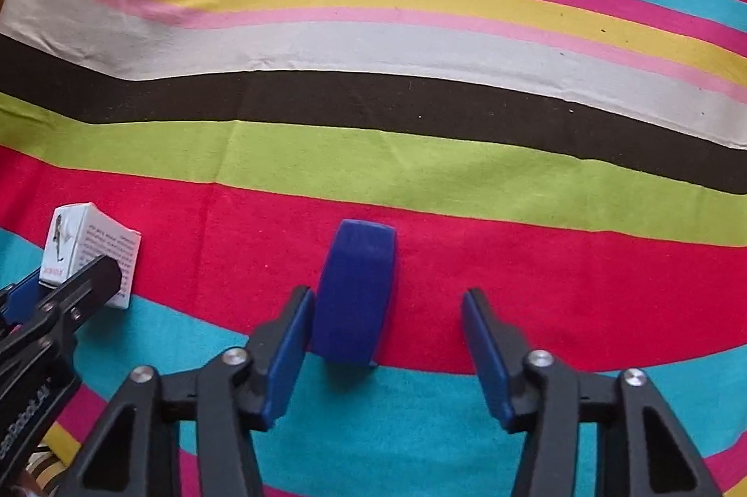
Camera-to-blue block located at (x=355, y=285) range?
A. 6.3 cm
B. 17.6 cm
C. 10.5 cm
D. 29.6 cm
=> C
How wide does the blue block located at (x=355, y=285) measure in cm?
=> 2.3 cm
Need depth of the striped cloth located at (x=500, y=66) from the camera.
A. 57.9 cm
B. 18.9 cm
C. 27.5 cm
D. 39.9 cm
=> B
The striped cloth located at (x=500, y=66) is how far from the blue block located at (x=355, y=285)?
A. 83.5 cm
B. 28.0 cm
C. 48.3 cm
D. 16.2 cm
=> D
